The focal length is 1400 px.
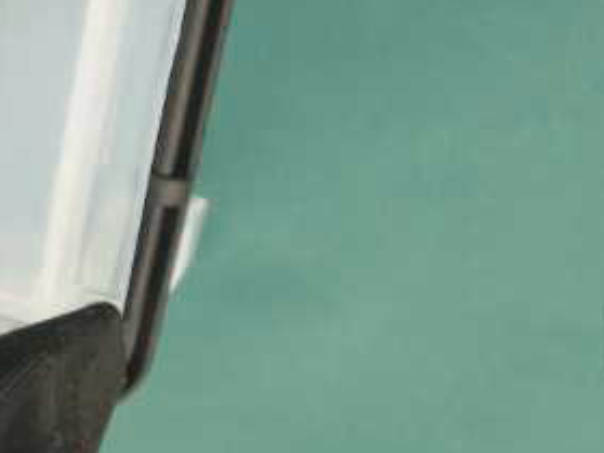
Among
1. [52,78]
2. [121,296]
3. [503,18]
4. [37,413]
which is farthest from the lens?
[503,18]

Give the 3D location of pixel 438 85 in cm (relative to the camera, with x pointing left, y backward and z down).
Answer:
(-3.4, -35.1, -3.5)

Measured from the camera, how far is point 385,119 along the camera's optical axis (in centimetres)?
35.6

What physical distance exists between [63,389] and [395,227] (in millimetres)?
228

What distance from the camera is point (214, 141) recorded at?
1.200 ft

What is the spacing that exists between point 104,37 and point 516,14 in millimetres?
167

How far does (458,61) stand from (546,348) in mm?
79

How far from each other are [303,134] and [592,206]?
76mm

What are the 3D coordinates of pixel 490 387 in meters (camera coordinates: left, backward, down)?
(-0.050, -0.371, 0.043)

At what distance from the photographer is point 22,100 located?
20.1 cm

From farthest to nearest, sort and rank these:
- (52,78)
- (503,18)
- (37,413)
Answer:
(503,18) > (52,78) > (37,413)

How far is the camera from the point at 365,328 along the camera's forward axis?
372mm

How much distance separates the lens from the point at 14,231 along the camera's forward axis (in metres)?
0.208

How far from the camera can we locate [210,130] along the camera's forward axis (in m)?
0.365

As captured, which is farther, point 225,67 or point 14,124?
point 225,67

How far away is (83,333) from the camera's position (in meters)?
0.149

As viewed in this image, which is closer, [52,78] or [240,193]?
[52,78]

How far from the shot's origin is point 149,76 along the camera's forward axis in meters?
0.209

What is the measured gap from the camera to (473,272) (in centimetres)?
36.3

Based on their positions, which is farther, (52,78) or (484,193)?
(484,193)

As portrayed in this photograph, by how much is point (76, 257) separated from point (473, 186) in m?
0.164

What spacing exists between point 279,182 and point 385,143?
0.030 m

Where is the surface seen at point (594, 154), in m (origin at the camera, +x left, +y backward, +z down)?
(-0.073, -0.350, -0.018)
